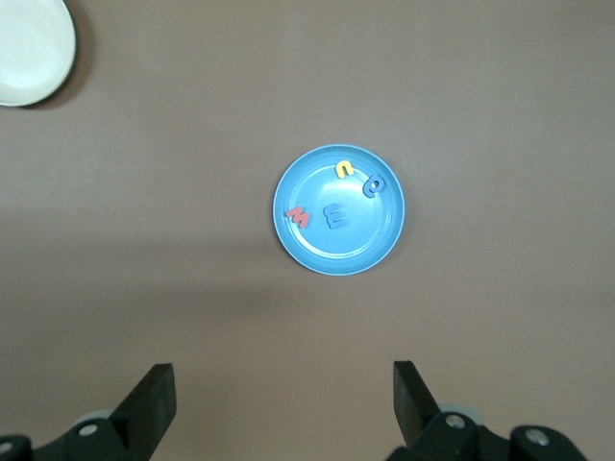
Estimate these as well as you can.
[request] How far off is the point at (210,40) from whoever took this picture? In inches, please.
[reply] 22
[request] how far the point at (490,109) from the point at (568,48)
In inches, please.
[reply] 6
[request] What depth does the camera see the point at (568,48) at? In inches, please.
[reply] 22
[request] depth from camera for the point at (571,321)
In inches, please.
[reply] 23
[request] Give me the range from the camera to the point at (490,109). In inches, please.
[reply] 22
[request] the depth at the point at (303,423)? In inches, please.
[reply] 25
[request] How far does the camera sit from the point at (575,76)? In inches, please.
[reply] 22
